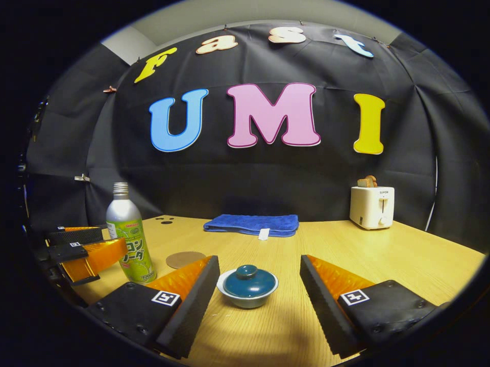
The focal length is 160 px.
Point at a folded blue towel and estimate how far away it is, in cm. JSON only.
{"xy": [252, 224], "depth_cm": 60.5}
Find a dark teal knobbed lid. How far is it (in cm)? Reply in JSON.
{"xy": [246, 286], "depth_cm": 16.0}
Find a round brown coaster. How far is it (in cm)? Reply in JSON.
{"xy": [185, 259], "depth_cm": 31.6}
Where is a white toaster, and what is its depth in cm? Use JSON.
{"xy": [371, 206], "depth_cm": 47.3}
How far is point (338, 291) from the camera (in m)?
0.076
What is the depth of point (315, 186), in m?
0.665
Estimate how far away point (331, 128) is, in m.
0.586
